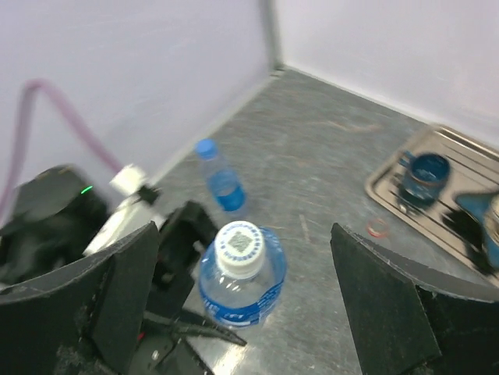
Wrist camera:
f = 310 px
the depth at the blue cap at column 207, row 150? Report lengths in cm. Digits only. 51.1
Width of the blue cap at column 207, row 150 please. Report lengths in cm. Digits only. 3.4
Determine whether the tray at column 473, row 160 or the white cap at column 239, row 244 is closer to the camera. white cap
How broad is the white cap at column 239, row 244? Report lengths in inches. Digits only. 1.2
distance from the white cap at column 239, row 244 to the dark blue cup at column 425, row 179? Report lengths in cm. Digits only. 56.1
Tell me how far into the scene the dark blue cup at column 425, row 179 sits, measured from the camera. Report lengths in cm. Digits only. 61.2
